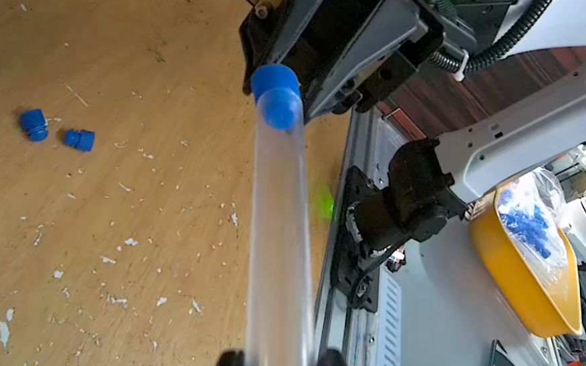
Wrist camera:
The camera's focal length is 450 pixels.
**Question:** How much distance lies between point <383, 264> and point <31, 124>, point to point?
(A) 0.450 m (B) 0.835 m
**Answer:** A

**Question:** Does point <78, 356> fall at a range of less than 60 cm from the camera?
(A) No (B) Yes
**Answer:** B

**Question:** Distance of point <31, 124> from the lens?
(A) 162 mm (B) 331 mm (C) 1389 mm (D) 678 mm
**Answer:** B

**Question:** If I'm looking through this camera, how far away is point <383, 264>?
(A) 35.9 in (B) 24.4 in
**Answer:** B

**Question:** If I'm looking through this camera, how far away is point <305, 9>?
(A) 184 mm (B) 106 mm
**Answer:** A

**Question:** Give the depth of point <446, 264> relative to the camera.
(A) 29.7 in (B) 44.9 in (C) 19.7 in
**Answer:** A

